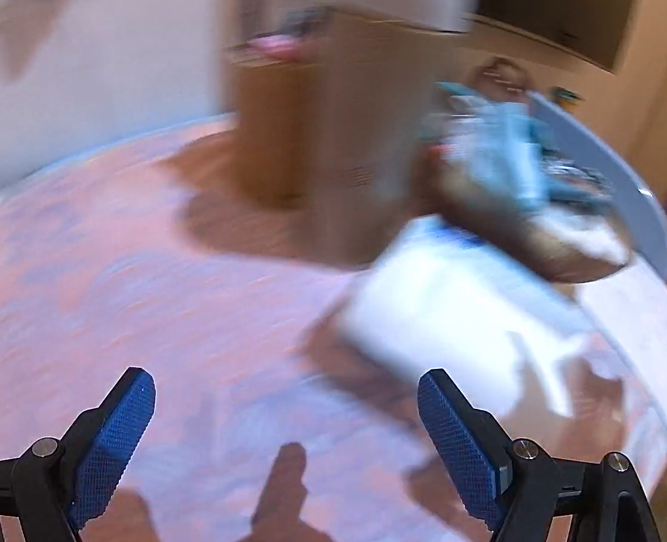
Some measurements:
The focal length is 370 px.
### What's the depth of the surface at <317, 375> in this frame, in centimetres?
19.3 cm

### What's the length of the vector from the surface at <317, 375> to the surface at <452, 345>, in centimetres?
7.6 cm

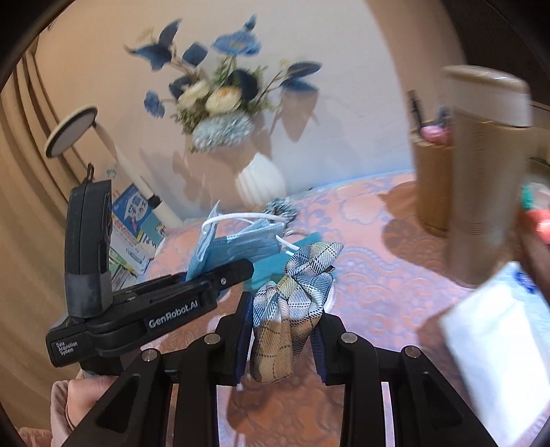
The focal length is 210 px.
### What's the depth of the surface at <250, 196> in this frame, in centimetres?
37.1 cm

### What's the length of the vector from the surface at <399, 342> to the surface at <250, 196>, in centimetres?
32.1 cm

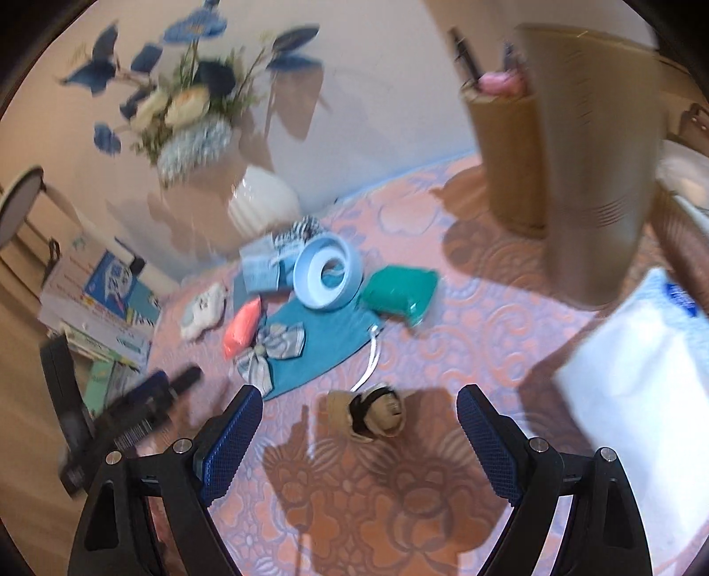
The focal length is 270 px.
### What's the depth of the surface at <574, 428> in this frame, in centimetres?
11.0 cm

### What's the length of the vector from the surface at <583, 235> to the surface at <429, 158>, in centimetres?
27.6 cm

